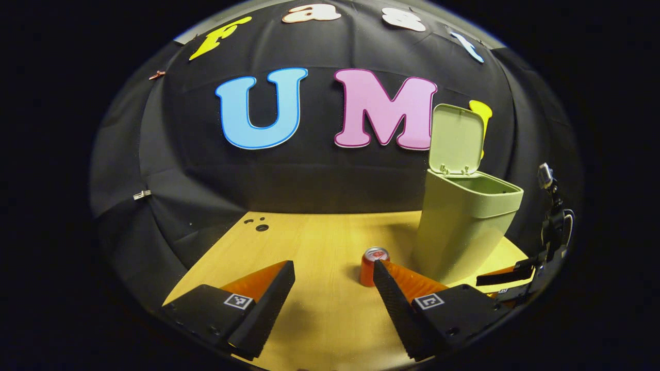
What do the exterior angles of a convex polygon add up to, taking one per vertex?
They always add up to 360 degrees.
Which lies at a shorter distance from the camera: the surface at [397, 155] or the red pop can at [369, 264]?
The red pop can at [369, 264]
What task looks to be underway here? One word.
Tidying
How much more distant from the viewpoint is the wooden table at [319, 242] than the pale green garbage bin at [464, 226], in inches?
Roughly 13.0 inches
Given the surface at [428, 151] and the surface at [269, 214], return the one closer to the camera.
The surface at [428, 151]
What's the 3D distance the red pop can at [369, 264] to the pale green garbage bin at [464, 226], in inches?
Roughly 7.8 inches
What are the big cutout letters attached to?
They're on the black cloth hanging behind the table.
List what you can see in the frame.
There's a wooden table, a red can, a pale green bin with its lid up, colorful letters on black cloth, a few small dark items and two gripper fingers.
